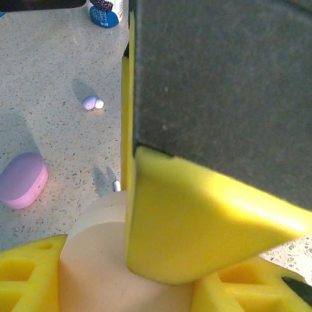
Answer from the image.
Tell me how wide the purple case @ 21,180 is. Roughly is fine.
4 centimeters
the depth at the purple case @ 21,180? Roughly is fine.
25 centimeters
